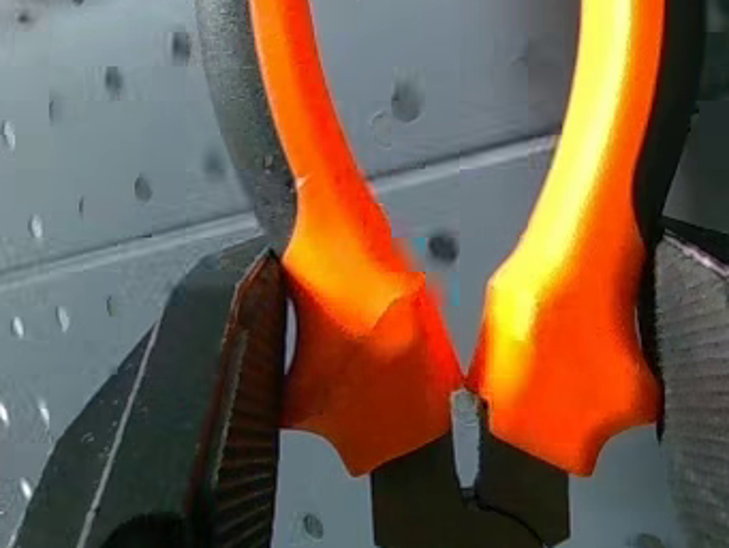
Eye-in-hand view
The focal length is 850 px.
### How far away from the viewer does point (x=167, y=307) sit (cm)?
7.8cm or so.

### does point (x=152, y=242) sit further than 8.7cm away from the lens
yes

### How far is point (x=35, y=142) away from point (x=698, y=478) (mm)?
About 176mm apart.

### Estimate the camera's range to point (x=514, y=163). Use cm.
Maybe 12.8cm.

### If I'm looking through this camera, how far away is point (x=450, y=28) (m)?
Estimated at 0.128m.

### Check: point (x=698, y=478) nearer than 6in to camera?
yes

